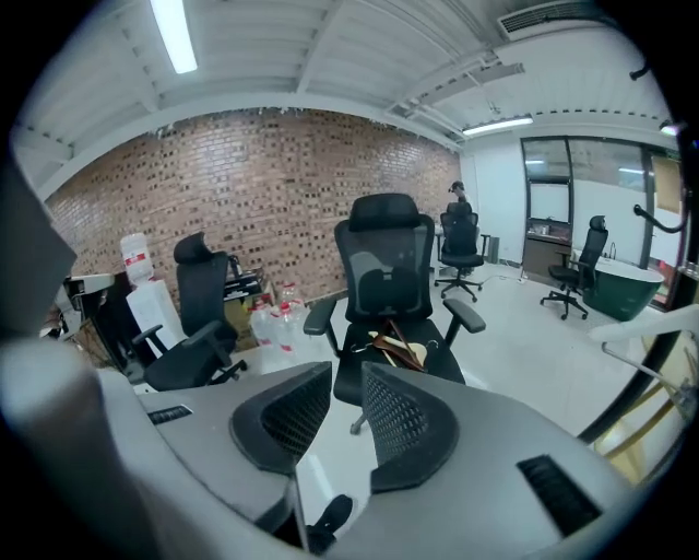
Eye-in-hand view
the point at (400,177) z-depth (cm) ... 306.0
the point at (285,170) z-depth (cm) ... 204.1
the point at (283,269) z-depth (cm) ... 236.2
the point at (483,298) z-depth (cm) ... 250.3
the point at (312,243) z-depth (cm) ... 248.3
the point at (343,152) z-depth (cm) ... 237.5
